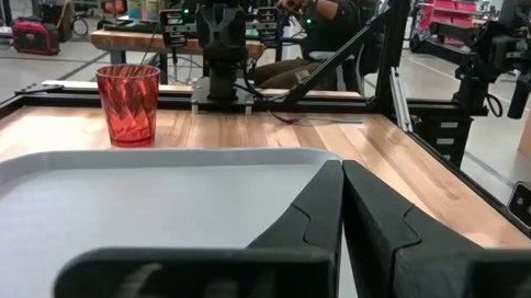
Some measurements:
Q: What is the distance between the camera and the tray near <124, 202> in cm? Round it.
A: Roughly 41 cm
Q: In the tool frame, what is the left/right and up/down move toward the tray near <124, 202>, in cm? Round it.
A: 23 cm left, 18 cm down
